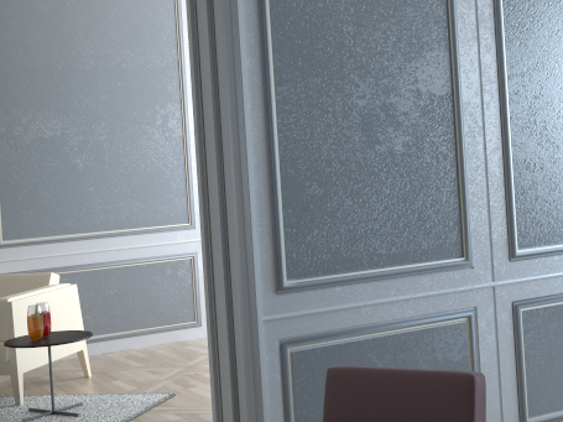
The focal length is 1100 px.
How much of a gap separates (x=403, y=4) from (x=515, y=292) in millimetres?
1200

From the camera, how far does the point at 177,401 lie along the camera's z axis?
568 cm

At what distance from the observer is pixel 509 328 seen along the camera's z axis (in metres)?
4.22

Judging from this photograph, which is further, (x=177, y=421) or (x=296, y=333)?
(x=177, y=421)

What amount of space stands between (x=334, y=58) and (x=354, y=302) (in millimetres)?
866

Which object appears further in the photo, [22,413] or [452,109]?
[22,413]

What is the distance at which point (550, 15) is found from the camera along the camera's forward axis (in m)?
4.28

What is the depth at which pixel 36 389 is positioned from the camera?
20.7 ft

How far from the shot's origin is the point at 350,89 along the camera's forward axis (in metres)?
3.89

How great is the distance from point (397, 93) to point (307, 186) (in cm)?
50

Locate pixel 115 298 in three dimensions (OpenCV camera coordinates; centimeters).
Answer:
(-106, 56, 732)

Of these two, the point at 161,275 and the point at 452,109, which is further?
the point at 161,275

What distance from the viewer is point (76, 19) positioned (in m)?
7.17

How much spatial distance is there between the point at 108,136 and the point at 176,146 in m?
0.47

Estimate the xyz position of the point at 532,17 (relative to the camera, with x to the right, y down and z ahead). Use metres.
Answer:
(0.99, -0.76, 4.24)

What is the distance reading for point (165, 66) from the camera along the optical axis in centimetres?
743

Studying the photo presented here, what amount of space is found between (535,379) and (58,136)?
3901 millimetres

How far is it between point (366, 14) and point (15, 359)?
2.95 m

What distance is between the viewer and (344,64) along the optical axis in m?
3.88

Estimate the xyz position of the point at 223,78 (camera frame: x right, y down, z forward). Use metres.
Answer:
(-0.19, -0.44, 3.71)

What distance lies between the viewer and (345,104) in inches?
153

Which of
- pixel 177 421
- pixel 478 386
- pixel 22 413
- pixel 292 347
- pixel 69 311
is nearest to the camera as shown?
pixel 478 386

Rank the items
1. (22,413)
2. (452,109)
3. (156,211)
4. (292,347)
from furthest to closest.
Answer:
1. (156,211)
2. (22,413)
3. (452,109)
4. (292,347)
